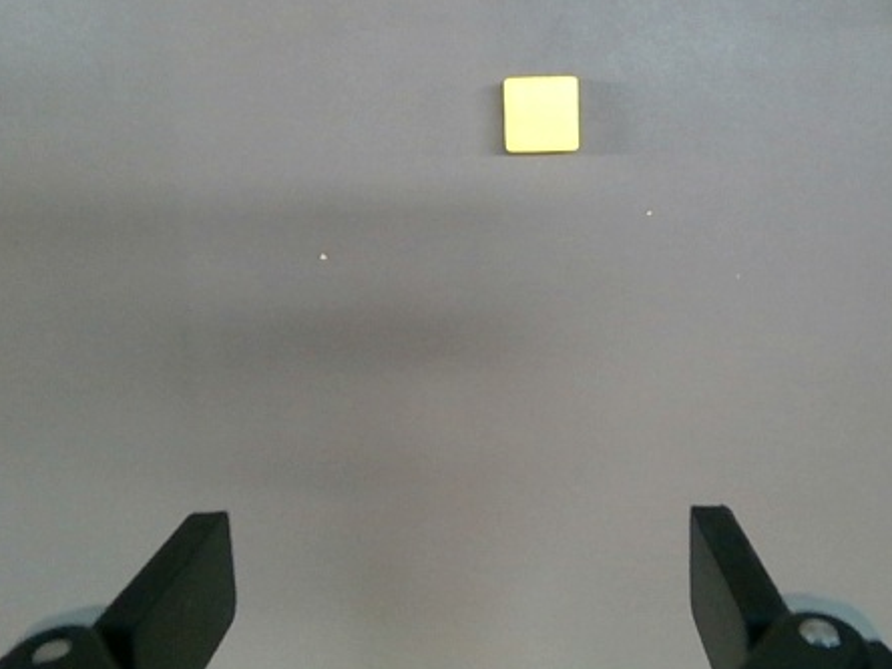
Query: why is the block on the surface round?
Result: it's not round, it's square
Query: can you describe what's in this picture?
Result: a small yellow square block sits on a plain grey surface, with two dark gripper fingers poking in from the bottom corners.
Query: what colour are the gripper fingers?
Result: the gripper fingers are black.
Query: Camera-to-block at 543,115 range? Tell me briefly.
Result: Maybe 522 millimeters.
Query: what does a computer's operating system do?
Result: it manages the computer's hardware and lets other programs run on it.
